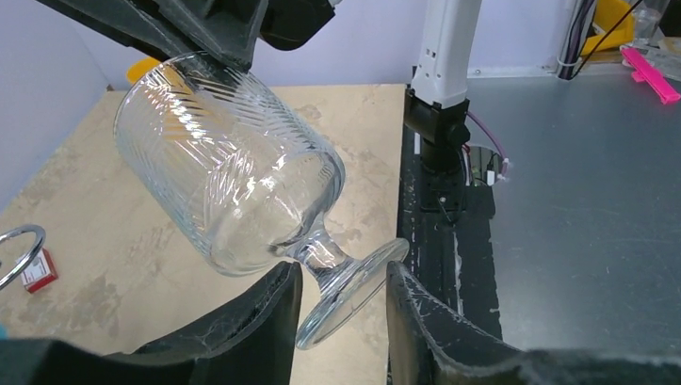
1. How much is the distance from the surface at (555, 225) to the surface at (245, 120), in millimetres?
534 mm
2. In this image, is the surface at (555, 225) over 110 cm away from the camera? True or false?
false
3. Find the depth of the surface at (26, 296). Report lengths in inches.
24.1 in
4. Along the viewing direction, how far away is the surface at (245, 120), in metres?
0.151 m
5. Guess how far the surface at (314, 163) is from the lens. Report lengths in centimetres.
14.9 cm
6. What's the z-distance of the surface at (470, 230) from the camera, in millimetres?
570 mm
